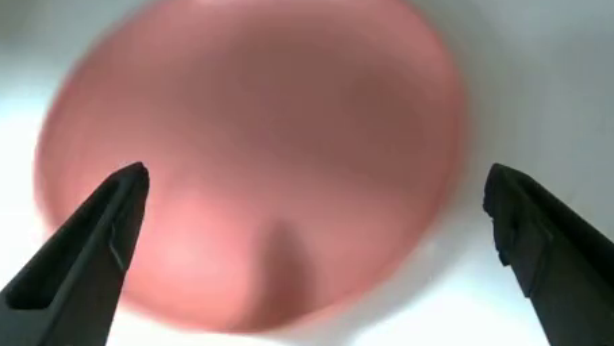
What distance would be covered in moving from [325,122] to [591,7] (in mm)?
107

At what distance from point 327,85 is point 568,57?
87 millimetres

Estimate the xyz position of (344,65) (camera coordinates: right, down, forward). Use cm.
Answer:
(1.5, -4.3, 18.2)

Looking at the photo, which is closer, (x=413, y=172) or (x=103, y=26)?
(x=413, y=172)

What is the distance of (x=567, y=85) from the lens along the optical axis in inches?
6.29

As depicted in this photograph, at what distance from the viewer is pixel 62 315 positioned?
0.07 m

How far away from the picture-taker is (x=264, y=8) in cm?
19.9

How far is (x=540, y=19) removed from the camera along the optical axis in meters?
0.17

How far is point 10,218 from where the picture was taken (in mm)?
199

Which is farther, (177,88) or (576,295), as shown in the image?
(177,88)

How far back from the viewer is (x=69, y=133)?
198 mm

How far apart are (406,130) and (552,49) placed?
0.06m

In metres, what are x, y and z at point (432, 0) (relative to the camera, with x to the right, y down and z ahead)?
(0.052, -0.071, 0.190)

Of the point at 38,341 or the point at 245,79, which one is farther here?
the point at 245,79

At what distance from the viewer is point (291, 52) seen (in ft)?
0.62

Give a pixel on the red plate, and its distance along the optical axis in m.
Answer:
[250,134], 0.182 m

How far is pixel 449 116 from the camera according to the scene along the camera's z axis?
6.58 inches

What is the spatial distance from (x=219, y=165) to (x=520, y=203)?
113mm
